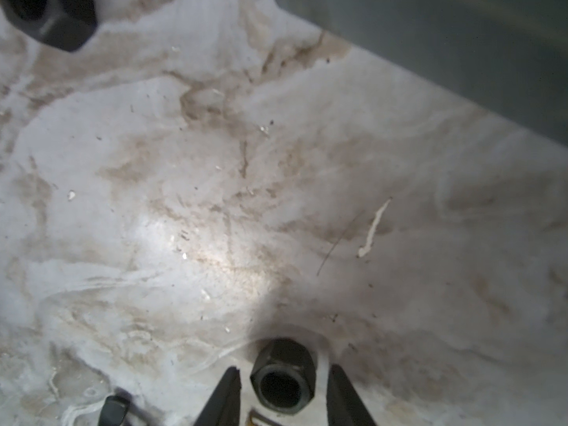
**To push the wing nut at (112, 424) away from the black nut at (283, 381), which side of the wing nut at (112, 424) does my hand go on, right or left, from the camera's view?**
Right.

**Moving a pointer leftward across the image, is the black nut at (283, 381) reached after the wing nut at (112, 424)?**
No.

